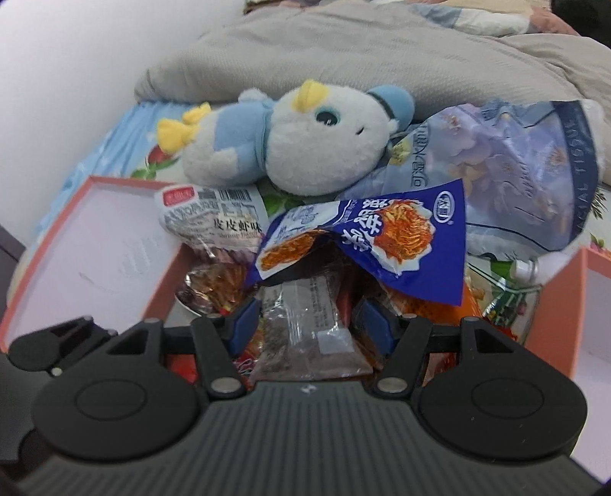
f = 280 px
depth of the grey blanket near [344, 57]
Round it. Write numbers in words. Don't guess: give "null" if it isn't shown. thirty-five centimetres
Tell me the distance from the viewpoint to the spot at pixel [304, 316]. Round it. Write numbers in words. seventeen centimetres
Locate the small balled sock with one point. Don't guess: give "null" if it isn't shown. null
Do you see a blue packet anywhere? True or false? true
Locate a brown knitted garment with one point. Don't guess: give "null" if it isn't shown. null
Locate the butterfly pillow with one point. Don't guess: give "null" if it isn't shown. null
